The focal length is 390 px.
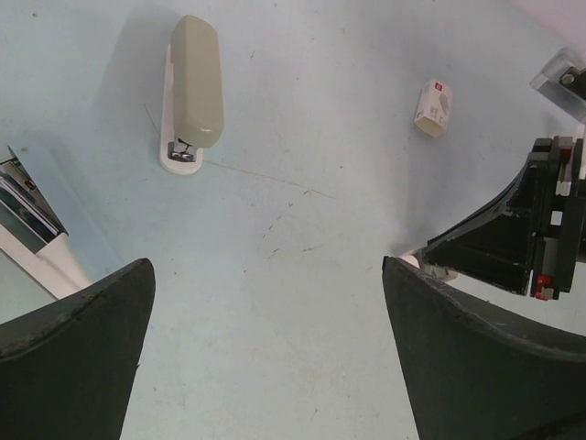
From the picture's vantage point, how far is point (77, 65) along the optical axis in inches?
10.39

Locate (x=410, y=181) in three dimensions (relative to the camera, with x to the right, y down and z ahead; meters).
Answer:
(0.112, -0.037, 0.385)

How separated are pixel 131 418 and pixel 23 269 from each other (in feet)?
0.345

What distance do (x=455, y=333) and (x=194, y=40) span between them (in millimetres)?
245

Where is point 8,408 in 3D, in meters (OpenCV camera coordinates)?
(-0.050, 0.033, 0.065)

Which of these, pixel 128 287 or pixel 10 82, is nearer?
pixel 128 287

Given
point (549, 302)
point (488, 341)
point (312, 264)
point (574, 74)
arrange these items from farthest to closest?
point (549, 302) > point (312, 264) > point (574, 74) > point (488, 341)

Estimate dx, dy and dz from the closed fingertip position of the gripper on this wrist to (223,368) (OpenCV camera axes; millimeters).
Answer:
(-36, 80, 108)

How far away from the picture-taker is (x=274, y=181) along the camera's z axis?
31.4cm

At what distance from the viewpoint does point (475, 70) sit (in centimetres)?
48.9

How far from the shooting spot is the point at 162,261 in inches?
10.10

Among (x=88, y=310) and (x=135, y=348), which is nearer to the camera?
(x=88, y=310)

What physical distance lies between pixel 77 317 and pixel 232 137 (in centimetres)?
23.4

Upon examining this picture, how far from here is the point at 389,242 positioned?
35.2 cm

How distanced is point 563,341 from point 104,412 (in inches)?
4.28

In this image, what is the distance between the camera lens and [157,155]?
0.274 meters

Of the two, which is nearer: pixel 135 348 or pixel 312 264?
pixel 135 348

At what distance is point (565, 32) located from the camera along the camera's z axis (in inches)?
23.77

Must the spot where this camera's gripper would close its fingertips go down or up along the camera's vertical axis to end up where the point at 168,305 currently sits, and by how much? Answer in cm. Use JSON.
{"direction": "down", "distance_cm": 3.7}

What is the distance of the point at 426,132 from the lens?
0.412m

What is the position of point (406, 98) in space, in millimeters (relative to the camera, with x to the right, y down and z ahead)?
(117, -126, 414)

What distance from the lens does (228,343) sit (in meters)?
0.263

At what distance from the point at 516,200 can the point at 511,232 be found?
27mm

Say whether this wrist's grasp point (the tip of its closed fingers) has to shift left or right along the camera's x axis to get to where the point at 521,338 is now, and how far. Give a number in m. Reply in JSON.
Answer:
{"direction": "right", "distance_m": 0.053}

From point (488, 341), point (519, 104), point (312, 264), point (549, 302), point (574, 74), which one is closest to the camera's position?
point (488, 341)

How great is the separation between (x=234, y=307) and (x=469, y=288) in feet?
0.779

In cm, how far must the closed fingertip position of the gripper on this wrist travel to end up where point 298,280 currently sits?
15.4
